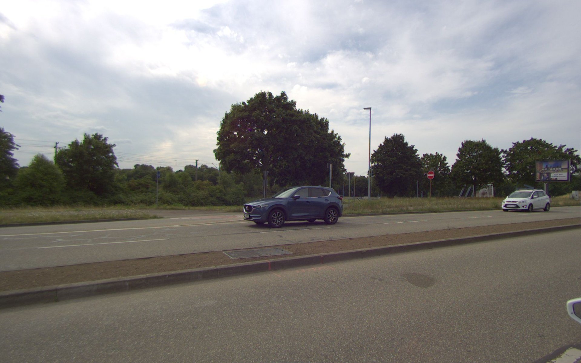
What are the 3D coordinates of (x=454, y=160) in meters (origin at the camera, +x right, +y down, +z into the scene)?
(38.85, -5.29, 71.72)

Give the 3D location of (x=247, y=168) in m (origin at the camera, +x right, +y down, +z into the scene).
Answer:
(-4.35, -1.38, 28.84)

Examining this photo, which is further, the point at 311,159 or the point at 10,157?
the point at 10,157

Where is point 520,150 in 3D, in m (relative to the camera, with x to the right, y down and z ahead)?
(48.50, -6.80, 63.61)

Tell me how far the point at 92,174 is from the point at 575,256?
5581 centimetres

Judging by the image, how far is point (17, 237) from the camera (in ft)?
31.4

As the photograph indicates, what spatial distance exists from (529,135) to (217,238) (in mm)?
78052

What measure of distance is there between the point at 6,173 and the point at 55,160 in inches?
232

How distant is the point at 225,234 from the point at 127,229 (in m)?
4.30

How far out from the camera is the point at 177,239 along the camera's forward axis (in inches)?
343

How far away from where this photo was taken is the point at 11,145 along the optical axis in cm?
4162

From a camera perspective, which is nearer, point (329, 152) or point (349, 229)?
point (349, 229)

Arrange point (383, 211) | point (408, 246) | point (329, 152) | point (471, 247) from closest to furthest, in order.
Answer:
point (408, 246) < point (471, 247) < point (383, 211) < point (329, 152)

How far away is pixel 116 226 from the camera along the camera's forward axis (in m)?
12.3

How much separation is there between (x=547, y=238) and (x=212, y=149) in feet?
91.9

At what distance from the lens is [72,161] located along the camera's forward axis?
4441 centimetres

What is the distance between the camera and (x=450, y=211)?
1943cm

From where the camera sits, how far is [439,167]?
78.1 m

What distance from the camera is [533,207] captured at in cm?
2257

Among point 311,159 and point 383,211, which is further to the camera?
point 311,159

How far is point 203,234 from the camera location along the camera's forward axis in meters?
9.79

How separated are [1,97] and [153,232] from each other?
10628 millimetres

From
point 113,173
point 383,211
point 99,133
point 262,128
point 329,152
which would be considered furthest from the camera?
point 113,173
